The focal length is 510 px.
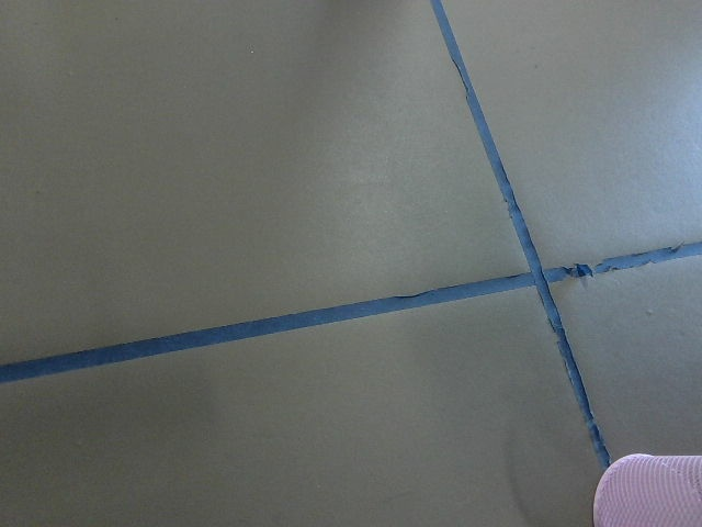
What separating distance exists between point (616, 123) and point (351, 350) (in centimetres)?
31.4

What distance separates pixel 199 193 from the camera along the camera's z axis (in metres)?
0.344

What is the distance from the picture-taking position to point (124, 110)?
354 mm

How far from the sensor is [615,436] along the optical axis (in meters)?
0.343

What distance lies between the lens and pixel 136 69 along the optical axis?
1.203 feet

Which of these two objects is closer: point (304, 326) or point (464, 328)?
point (304, 326)

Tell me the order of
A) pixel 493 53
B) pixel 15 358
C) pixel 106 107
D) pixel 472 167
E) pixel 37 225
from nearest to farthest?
1. pixel 15 358
2. pixel 37 225
3. pixel 106 107
4. pixel 472 167
5. pixel 493 53

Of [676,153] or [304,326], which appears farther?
[676,153]

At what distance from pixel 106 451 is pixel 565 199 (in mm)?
362

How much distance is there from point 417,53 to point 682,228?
0.859 ft

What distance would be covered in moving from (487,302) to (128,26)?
1.086ft

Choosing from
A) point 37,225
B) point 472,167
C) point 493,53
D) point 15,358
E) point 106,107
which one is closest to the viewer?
point 15,358

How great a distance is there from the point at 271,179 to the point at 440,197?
0.125 metres

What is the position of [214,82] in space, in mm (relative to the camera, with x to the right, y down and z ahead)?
(-101, -135, 376)

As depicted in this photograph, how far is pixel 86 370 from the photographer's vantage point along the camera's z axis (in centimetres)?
29.3

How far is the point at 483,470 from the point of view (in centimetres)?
31.7

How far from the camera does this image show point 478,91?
0.424m

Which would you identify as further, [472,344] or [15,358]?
[472,344]

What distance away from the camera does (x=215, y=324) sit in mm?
316

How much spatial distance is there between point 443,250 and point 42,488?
0.921 feet

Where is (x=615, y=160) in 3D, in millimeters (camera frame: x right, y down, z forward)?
(222, -89, 428)

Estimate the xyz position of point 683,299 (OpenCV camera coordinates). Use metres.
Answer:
(0.257, 0.025, 0.393)

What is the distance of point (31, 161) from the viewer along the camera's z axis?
1.078 ft
